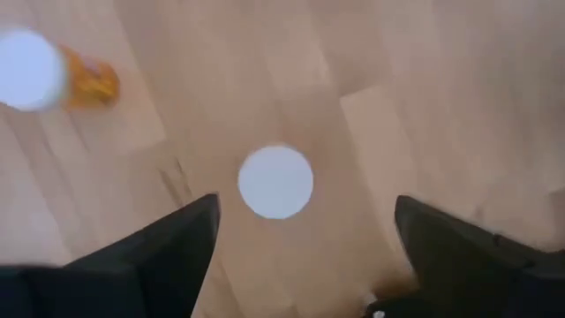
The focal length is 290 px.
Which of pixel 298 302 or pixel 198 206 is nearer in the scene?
pixel 198 206

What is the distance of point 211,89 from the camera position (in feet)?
0.700

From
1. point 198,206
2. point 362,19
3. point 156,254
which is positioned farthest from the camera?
point 362,19

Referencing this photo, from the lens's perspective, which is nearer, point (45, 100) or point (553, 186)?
point (45, 100)

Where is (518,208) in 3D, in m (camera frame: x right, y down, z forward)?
(0.183, 0.039, 0.220)

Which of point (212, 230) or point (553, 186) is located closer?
point (212, 230)

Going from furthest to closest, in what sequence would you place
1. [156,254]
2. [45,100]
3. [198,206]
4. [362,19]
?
[362,19] > [45,100] > [198,206] > [156,254]

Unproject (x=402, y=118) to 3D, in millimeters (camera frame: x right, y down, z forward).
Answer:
(90, -30, 214)

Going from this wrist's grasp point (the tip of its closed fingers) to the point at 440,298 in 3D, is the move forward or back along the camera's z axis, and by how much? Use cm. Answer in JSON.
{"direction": "back", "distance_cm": 2.8}

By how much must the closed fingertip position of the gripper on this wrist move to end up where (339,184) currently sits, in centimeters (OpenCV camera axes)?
(3.3, 0.1, 11.0)

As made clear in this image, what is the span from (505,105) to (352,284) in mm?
179

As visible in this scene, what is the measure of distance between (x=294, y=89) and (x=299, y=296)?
162 millimetres

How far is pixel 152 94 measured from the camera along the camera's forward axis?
0.703 ft

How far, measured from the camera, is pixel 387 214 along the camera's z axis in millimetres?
221

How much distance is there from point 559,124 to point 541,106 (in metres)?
0.019

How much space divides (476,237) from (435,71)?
0.179m

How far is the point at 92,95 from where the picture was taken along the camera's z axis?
18.7cm

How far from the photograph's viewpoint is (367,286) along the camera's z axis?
22.7 centimetres

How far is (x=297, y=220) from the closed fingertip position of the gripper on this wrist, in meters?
0.117

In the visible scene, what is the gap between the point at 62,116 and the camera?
21.8 cm

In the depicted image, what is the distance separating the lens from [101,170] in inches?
8.70

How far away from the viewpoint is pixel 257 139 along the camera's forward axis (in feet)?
0.709

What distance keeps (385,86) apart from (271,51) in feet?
0.289

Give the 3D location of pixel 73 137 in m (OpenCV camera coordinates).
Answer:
(-0.161, -0.017, 0.219)

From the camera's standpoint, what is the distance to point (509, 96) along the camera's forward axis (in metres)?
0.211

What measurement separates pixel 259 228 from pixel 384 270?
0.104m

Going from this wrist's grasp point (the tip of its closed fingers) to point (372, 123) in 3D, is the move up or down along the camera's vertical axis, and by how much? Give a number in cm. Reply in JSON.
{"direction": "up", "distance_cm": 4.5}
